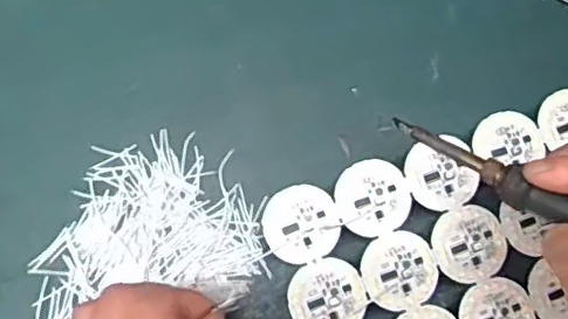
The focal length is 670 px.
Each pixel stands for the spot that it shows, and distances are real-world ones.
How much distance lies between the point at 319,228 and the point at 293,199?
0.02 m

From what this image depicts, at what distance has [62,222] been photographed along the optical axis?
1.417 ft

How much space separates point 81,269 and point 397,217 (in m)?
0.20

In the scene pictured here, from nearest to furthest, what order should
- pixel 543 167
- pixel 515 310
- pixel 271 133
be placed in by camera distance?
pixel 543 167, pixel 515 310, pixel 271 133

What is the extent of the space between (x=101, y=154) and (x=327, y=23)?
17.3cm

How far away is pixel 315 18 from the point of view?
0.46m

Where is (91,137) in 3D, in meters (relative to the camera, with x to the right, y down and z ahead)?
(-0.124, -0.015, 0.446)

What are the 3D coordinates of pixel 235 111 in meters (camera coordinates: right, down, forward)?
(-0.031, -0.032, 0.445)

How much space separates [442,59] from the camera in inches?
17.68

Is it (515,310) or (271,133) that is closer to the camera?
(515,310)

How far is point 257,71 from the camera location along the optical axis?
45.0cm

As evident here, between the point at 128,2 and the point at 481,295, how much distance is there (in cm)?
30.1

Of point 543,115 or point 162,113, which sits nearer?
point 543,115

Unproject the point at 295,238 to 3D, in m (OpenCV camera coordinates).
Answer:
(0.007, 0.046, 0.396)

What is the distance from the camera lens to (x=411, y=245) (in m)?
0.40

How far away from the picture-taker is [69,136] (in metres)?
0.45

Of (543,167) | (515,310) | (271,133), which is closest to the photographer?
(543,167)

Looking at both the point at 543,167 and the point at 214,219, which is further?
the point at 214,219

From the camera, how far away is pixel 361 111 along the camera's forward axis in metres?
0.44

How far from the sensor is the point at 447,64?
0.45 m

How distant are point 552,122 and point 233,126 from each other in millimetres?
204

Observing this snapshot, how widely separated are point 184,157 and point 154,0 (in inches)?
4.48

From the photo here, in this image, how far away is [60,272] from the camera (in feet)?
1.40
